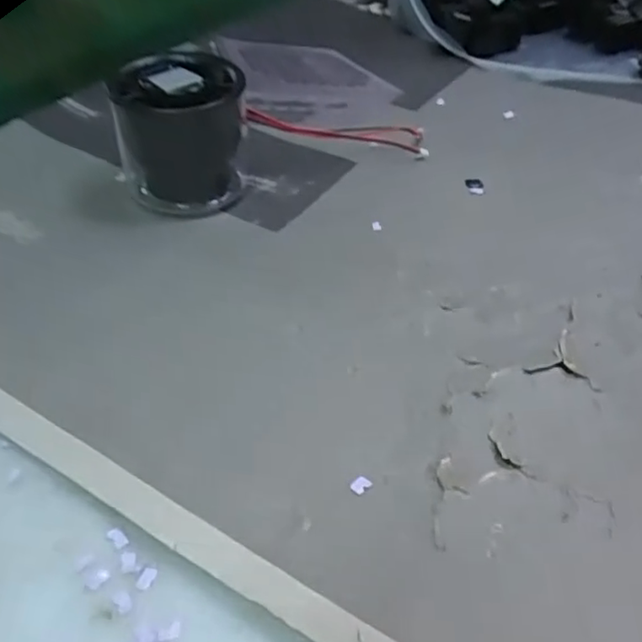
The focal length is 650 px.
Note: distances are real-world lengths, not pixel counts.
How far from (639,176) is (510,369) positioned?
0.16 meters

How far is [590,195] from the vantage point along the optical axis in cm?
31.2

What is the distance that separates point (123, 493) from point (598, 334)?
0.556 feet

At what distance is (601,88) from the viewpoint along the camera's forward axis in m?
0.39

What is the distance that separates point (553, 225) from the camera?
0.978ft

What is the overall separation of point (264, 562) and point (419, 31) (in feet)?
1.29

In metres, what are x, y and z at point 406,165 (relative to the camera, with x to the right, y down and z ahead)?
(0.043, -0.077, 0.324)

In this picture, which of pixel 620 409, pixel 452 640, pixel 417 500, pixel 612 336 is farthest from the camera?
pixel 612 336

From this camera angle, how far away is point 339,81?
398 millimetres

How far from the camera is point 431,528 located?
18.2 cm

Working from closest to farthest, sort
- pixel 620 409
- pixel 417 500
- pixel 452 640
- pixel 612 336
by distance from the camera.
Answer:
pixel 452 640 → pixel 417 500 → pixel 620 409 → pixel 612 336

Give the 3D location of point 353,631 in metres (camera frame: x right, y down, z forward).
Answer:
(0.008, 0.075, 0.158)

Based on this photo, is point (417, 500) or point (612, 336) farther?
point (612, 336)

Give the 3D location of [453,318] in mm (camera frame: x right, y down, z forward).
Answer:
(49, -1, 242)

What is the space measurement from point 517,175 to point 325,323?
14.4 cm

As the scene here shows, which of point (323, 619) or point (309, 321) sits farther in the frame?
point (309, 321)

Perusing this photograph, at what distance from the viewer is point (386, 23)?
0.48 metres

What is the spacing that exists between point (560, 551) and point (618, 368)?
0.249ft

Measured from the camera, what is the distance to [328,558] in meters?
0.17

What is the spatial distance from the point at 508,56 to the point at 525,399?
0.982 feet

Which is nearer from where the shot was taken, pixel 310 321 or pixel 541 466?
pixel 541 466

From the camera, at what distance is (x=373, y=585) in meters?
0.17

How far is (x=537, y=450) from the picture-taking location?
199mm
